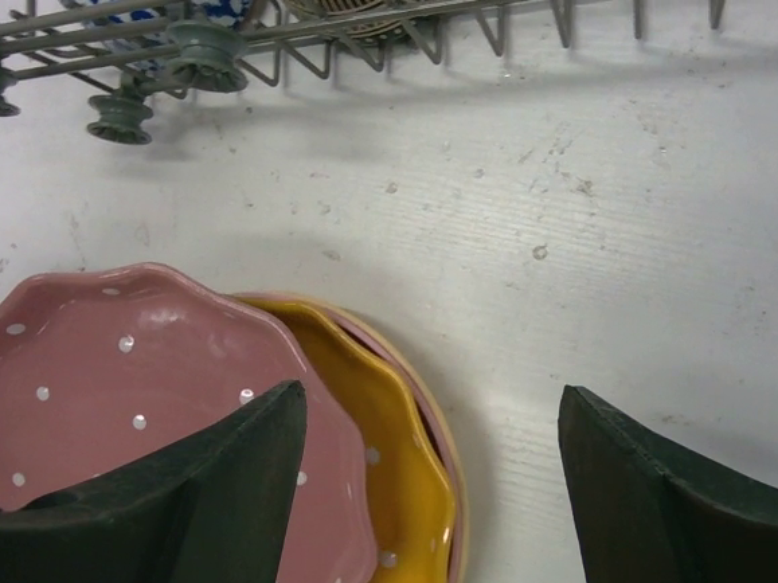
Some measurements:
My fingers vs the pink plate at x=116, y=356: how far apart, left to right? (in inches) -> Left by 5.2 in
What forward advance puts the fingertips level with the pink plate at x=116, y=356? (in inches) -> 2.5 in
